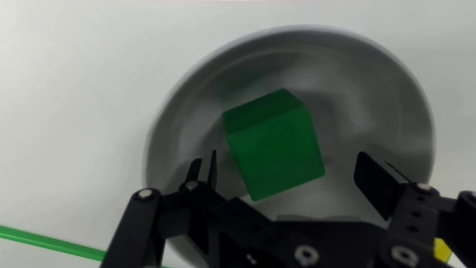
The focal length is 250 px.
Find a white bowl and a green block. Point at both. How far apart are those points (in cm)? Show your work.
White bowl: pixel (412, 111), depth: about 14.4 cm
Green block: pixel (275, 153), depth: about 15.7 cm
Gap in the image plane: about 8.0 cm
Depth gap = 15.7 - 14.4 = 1.3 cm
Total distance = sqrt(gap in the image plane^2 + depth gap^2) = sqrt(8.0^2 + 1.3^2) = 8.1 cm
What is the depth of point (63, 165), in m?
0.209
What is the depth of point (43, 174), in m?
0.210
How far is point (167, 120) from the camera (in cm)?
13.8
